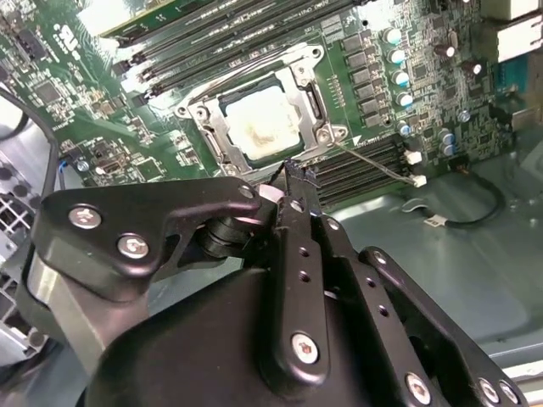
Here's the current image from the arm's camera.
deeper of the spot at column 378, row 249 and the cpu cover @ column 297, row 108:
The cpu cover @ column 297, row 108.
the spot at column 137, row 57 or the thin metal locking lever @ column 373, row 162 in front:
The spot at column 137, row 57.
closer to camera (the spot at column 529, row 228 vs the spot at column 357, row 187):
The spot at column 529, row 228.
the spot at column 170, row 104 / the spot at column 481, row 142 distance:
0.22 metres.
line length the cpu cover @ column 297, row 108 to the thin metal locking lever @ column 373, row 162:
0.07 metres.
